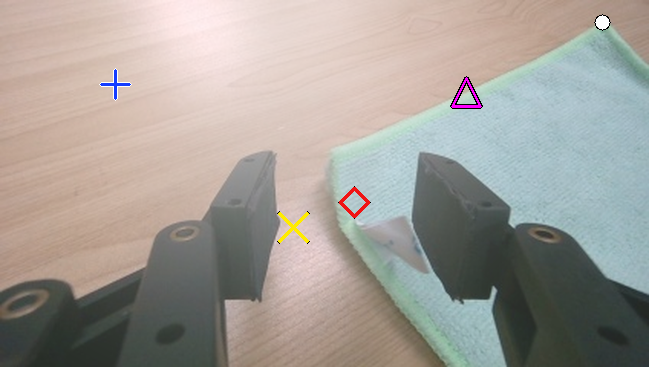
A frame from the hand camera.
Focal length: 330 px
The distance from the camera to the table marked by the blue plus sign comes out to 166mm.
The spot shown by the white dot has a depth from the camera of 248mm.
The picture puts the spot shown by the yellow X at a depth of 141mm.
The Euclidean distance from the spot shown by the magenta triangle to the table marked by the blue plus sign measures 193mm.
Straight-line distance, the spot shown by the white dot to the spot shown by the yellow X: 283mm.
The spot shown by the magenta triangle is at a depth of 199mm.
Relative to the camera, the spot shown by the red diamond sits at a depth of 151mm.
